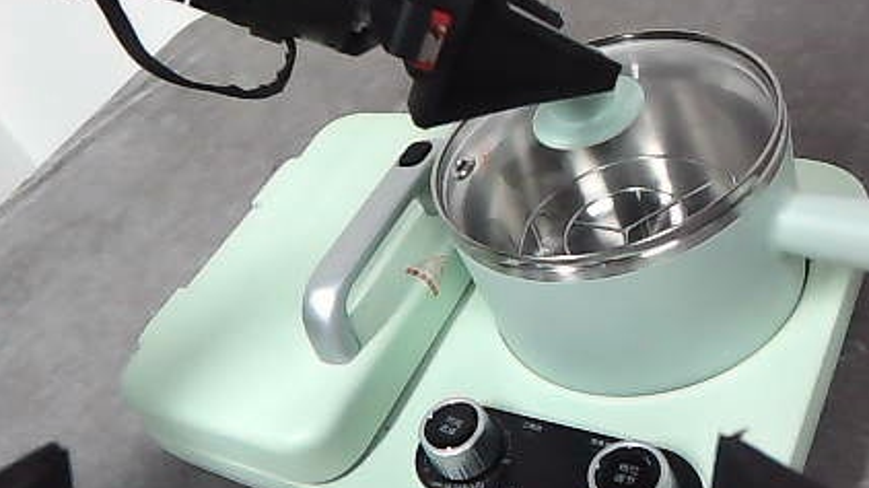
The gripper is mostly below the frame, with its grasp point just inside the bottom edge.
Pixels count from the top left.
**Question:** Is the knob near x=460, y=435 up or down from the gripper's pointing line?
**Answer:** down

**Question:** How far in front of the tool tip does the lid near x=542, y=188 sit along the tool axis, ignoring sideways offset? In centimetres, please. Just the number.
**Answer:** 33.7

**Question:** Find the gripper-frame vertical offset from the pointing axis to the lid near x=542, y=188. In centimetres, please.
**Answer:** down 6.7

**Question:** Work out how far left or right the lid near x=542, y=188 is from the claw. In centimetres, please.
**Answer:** right 7.5

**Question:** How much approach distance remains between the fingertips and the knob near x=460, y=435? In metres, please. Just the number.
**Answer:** 0.260

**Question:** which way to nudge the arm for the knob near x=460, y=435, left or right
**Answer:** right

